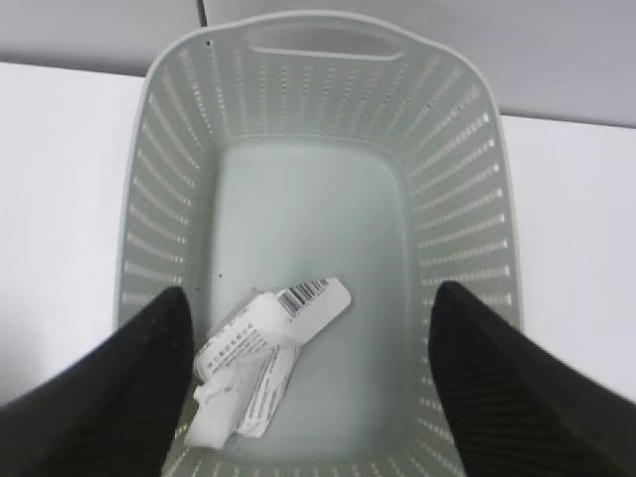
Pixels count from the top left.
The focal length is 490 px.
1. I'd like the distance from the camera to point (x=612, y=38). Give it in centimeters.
23.1 cm
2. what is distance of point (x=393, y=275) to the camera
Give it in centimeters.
27.4 cm
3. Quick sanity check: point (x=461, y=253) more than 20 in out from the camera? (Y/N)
N
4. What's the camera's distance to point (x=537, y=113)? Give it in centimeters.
31.1 cm
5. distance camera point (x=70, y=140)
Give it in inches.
10.4 in
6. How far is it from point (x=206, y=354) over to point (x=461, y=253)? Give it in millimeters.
130 mm
